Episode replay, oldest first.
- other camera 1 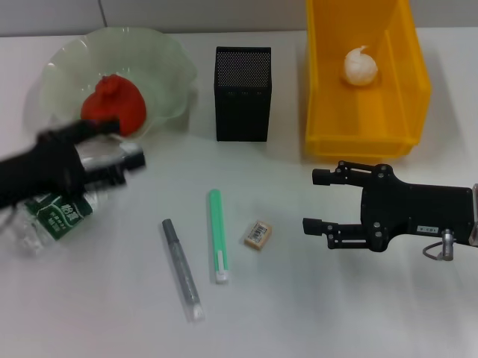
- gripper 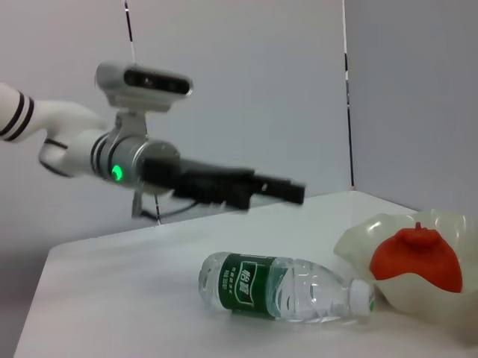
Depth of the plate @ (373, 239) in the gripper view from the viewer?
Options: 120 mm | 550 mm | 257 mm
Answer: 550 mm
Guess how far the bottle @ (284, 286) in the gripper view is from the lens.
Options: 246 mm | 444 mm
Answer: 444 mm
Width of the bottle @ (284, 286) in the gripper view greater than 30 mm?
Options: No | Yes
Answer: Yes
